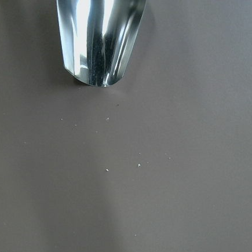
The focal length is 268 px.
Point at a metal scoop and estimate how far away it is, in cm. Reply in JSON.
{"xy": [99, 40], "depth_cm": 29.8}
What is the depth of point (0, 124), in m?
0.33
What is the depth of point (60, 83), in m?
0.33
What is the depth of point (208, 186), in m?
0.32
